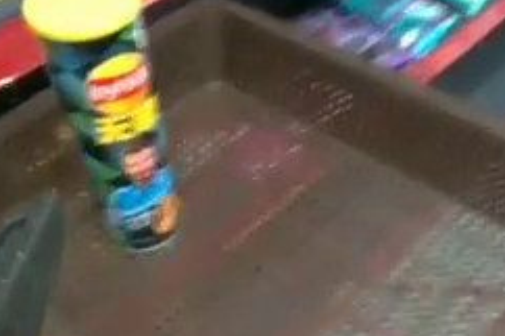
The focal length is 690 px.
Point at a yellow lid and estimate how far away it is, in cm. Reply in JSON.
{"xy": [84, 5], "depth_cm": 41.5}
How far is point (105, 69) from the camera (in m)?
0.425
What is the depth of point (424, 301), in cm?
50.9
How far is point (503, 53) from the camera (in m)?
1.494
